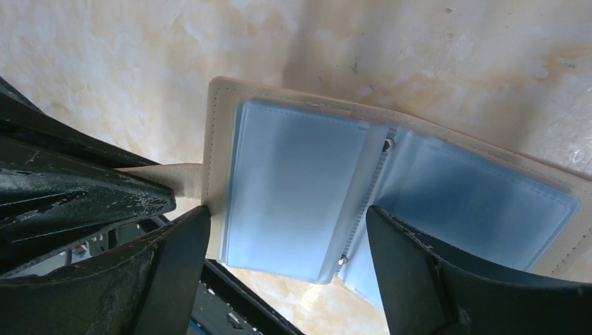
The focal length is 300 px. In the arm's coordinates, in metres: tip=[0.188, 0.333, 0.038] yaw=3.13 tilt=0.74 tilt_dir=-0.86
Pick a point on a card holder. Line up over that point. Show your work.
Card holder: pixel (293, 188)
Going straight down, the gripper lands at: (288, 211)
Gap right in the picture ≈ 0.007 m
Gap up in the picture ≈ 0.016 m
Picture right, in the arm's axes = (cos(yaw), sin(yaw)) = (cos(3.13), sin(3.13)) = (-1.000, 0.012)
Picture up, in the arm's axes = (-sin(yaw), cos(yaw)) = (-0.012, -1.000)
Move = gap right × picture right + gap up × picture up = 0.007 × (-1.000, 0.012) + 0.016 × (-0.012, -1.000) = (-0.007, -0.016) m
Target = tip + move = (0.188, 0.333) + (-0.007, -0.016) = (0.181, 0.317) m
Length of the move = √((-0.007)² + (-0.016)²) = 0.017 m
Lined up already (within 0.02 m)? 0.017 < 0.02, so yes
